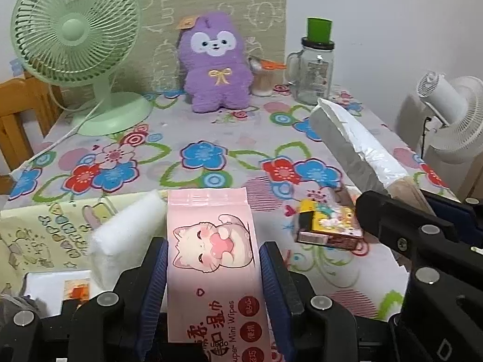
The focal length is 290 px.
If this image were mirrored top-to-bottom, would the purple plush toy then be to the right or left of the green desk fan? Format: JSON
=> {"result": "right"}
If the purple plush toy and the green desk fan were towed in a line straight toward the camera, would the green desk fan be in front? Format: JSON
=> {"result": "yes"}
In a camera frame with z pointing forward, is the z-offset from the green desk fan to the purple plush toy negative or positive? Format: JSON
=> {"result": "positive"}
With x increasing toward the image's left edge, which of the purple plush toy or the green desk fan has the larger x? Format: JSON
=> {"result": "the green desk fan"}
